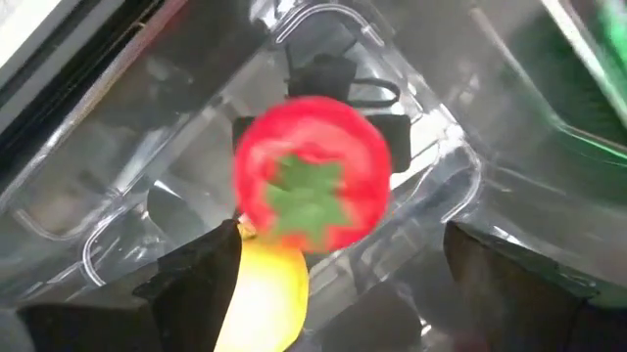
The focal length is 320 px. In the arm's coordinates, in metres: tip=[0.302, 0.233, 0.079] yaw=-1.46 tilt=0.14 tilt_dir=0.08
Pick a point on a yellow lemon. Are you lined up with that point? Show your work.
Yellow lemon: pixel (266, 299)
Where the gripper would land: (342, 222)
Gap right in the picture ≈ -0.033 m
Gap up in the picture ≈ -0.043 m
Picture right, in the arm's axes = (cos(yaw), sin(yaw)) = (cos(-1.46), sin(-1.46)) = (0.111, -0.994)
Picture up, in the arm's axes = (-sin(yaw), cos(yaw)) = (0.994, 0.111)
Move = gap right × picture right + gap up × picture up = -0.033 × (0.111, -0.994) + (-0.043) × (0.994, 0.111) = (-0.046, 0.028) m
Goal = tip + move = (0.302, 0.233) + (-0.046, 0.028) = (0.256, 0.261) m
Length of the move = √((-0.046)² + 0.028²) = 0.054 m
Lined up (within 0.02 m)? 0.054 ≥ 0.02, so no
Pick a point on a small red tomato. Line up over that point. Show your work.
Small red tomato: pixel (313, 184)
Where the gripper would land: (342, 222)
Gap right in the picture ≈ -0.011 m
Gap up in the picture ≈ 0.015 m
Picture right, in the arm's axes = (cos(yaw), sin(yaw)) = (cos(-1.46), sin(-1.46)) = (0.111, -0.994)
Picture up, in the arm's axes = (-sin(yaw), cos(yaw)) = (0.994, 0.111)
Move = gap right × picture right + gap up × picture up = -0.011 × (0.111, -0.994) + 0.015 × (0.994, 0.111) = (0.014, 0.013) m
Goal = tip + move = (0.302, 0.233) + (0.014, 0.013) = (0.316, 0.246) m
Length of the move = √(0.014² + 0.013²) = 0.019 m
Lined up already (within 0.02 m)? 0.019 < 0.02, so yes
